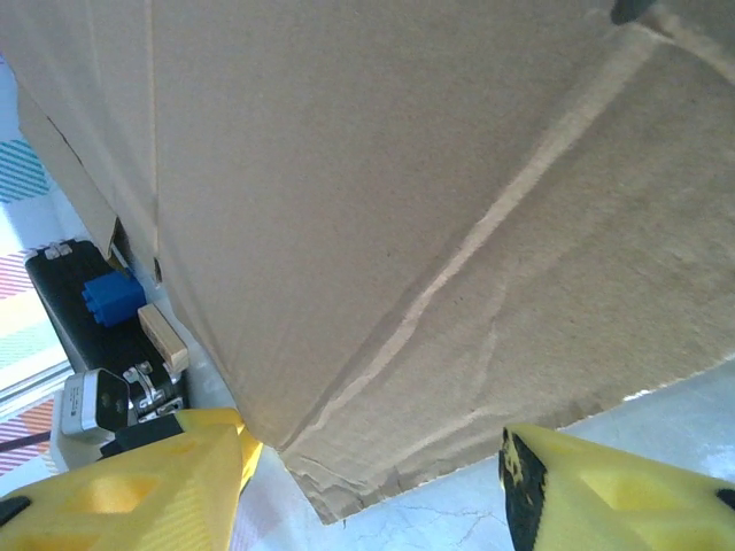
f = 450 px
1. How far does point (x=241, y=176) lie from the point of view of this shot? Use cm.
19.2 cm
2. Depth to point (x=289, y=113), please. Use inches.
5.9 in
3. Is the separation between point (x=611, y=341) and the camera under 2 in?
no
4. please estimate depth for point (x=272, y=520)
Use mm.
417 mm
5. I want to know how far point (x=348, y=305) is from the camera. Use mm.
173 mm
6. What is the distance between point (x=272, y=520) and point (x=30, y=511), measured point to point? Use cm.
40.7 cm
